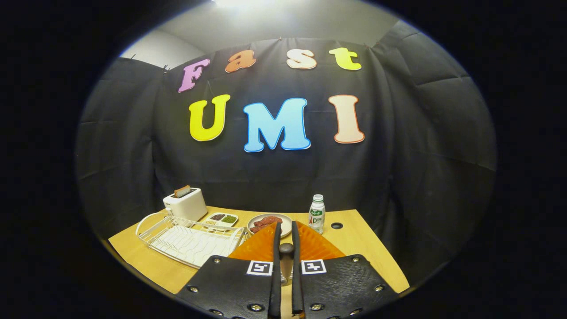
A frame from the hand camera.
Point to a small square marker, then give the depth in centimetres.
x=259, y=267, 5.7 cm
